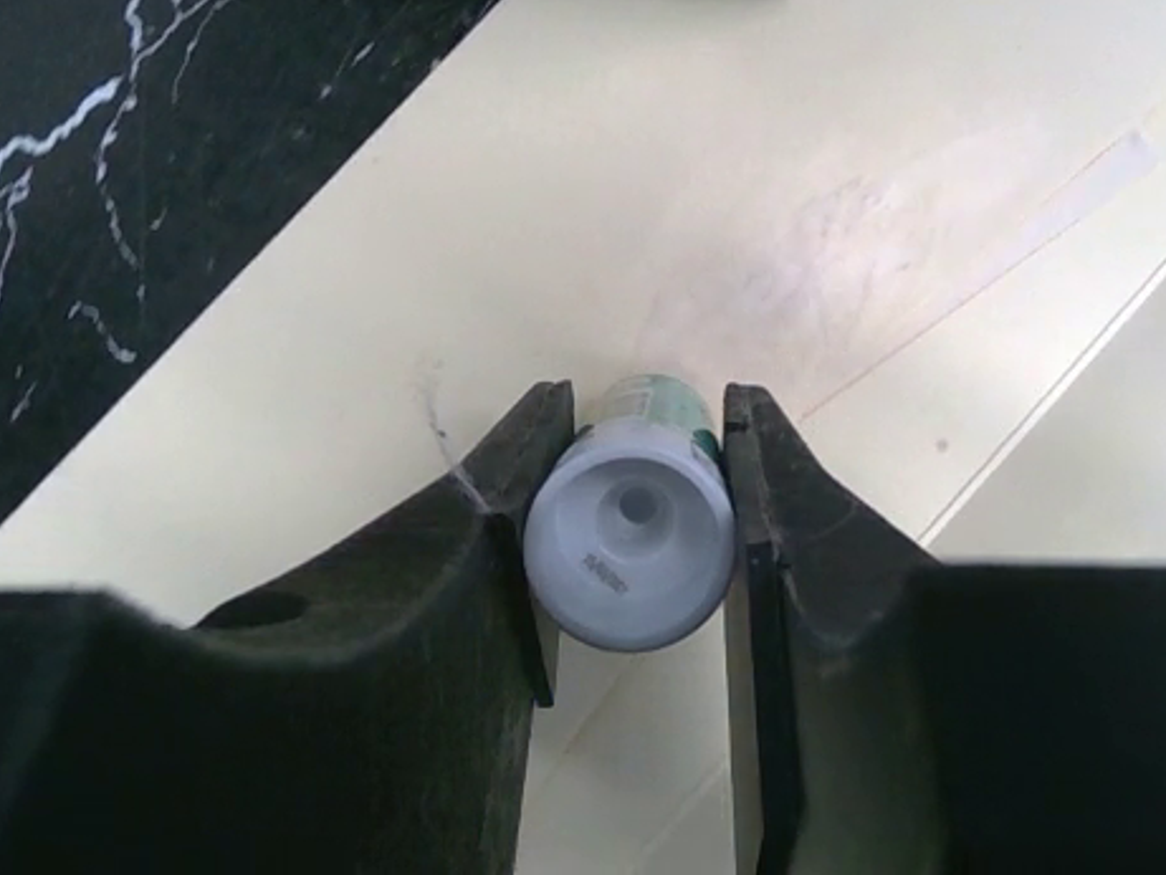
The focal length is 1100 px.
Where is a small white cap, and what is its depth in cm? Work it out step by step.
Position in the image: (631, 534)
Edges: (608, 649), (652, 426)
Apparent size = sqrt((652 - 608)^2 + (649 - 426)^2) = 227 px
Physical size: about 2.2 cm
Distance from the camera = focal length * physical size / apparent size = 1100 * 2.2 / 227 = 10.7 cm
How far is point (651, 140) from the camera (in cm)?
17.9
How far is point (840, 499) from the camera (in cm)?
10.0
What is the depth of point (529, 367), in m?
0.177
